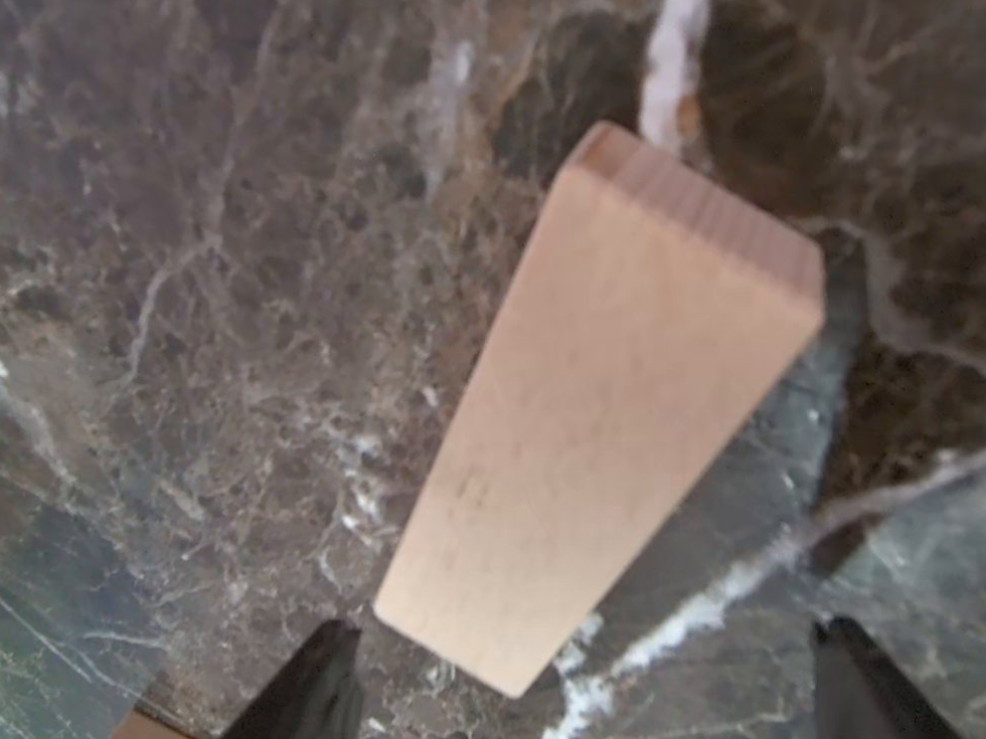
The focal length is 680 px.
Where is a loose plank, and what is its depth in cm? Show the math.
Position in the image: (595, 422)
Edge pixels: (478, 358), (691, 488)
Size in the image = √((691 - 478)² + (488 - 358)²) = 250 px
Actual size ≈ 2.8 cm
Depth = focal length · actual size / size in the image = 680 · 2.8 / 250 = 7.6 cm
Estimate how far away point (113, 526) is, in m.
0.159
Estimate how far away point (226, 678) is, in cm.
18.4
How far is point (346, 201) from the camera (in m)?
0.093
